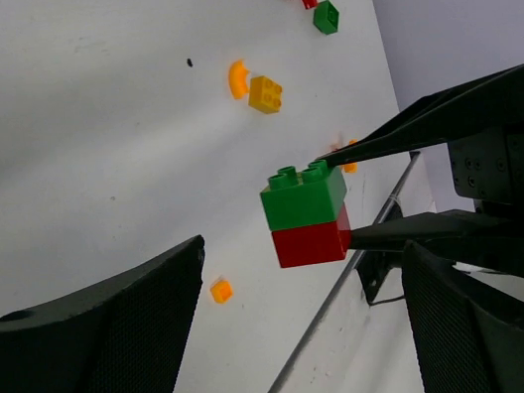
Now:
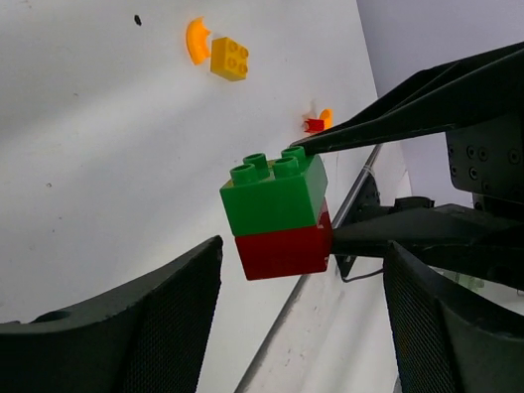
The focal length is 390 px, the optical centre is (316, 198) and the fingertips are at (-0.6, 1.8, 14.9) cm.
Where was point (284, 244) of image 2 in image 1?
[308, 236]
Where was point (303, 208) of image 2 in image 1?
[325, 207]
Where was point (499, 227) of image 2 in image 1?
[491, 224]
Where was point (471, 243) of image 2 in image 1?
[464, 235]
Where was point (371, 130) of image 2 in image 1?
[380, 145]
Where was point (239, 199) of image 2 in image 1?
[275, 201]
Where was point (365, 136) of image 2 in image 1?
[376, 150]
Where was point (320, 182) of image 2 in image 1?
[339, 188]
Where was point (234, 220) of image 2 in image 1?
[271, 218]
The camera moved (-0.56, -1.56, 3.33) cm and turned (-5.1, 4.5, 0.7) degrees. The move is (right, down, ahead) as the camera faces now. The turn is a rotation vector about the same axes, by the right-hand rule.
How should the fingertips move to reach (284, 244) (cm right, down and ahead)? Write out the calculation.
In image 1: (308, 236)
Lens distortion: small
Without the rotation = (308, 236) rotated by (5.1, -4.5, -0.7) degrees = (278, 202)
Parallax in y = 202 - 244 = -42 px
Pixels from centre = 202 - 198 = 4 px
Depth = (focal length × move down - pixels from centre × move ahead) / parallax = (390 × (-1.56) - 4 × 3.33) / (-42) = (-608.4 - 13.32) / (-42) = -621.72 / (-42) = 14.8 cm
Right of the camera = (x - centre x) × depth / focal length = (284 - 316) × 14.8 / 390 = -1.2 cm
Down from the camera = (y - centre y) × depth / focal length = (244 - 198) × 14.8 / 390 = 1.7 cm
Offset = (right, down, depth) - fingertips = (-1.2, 1.7, 14.8) - (-0.6, 1.8, 14.9) = (-0.6, -0.1, -0.1) cm
Between the fingers? yes
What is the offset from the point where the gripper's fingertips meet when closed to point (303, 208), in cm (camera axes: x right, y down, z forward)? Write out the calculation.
In image 1: (325, 207)
Lens distortion: small
Without the rotation = (325, 207) rotated by (5.1, -4.5, -0.7) degrees = (294, 172)
Parallax in y = 172 - 208 = -36 px
Pixels from centre = 172 - 198 = -26 px
Depth = (focal length × move down - pixels from centre × move ahead) / parallax = (390 × (-1.56) - (-26) × 3.33) / (-36) = (-608.4 - (-86.58)) / (-36) = -521.82 / (-36) = 14.5 cm
Right of the camera = (x - centre x) × depth / focal length = (303 - 316) × 14.5 / 390 = -0.5 cm
Down from the camera = (y - centre y) × depth / focal length = (208 - 198) × 14.5 / 390 = 0.4 cm
Offset = (right, down, depth) - fingertips = (-0.5, 0.4, 14.5) - (-0.6, 1.8, 14.9) = (0.1, -1.4, -0.4) cm
Between the fingers? maybe
